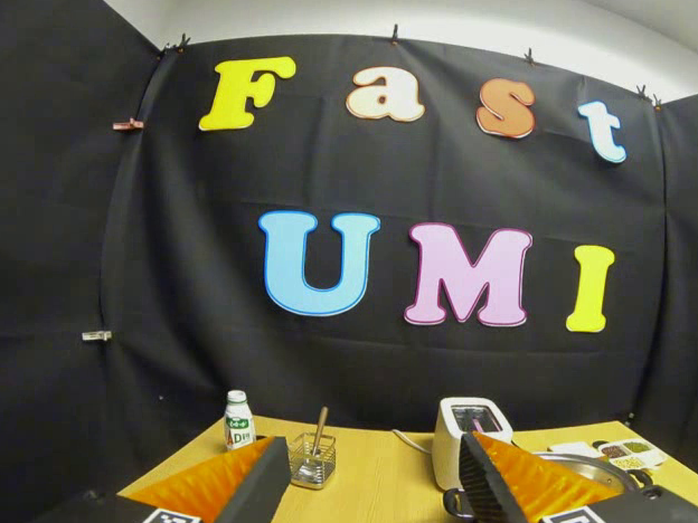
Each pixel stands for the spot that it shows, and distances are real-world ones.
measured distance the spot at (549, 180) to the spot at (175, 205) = 116 centimeters
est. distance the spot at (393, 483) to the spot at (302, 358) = 48 centimeters
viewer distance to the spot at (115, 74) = 83 centimeters
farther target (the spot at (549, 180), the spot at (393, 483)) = the spot at (549, 180)
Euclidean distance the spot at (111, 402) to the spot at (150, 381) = 16 centimeters
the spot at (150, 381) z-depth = 93 centimeters
